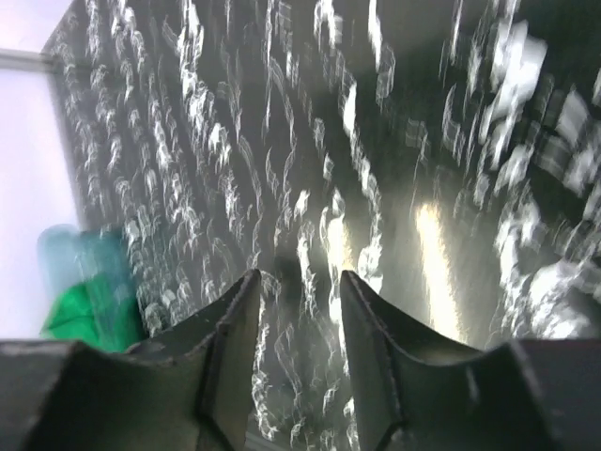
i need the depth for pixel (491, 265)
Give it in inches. 10.2 inches
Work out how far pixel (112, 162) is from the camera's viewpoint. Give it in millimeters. 656 millimeters
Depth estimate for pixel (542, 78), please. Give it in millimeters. 219 millimeters
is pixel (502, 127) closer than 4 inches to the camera No
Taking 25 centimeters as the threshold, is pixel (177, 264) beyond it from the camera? Yes
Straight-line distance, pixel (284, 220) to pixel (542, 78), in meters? 0.250 meters
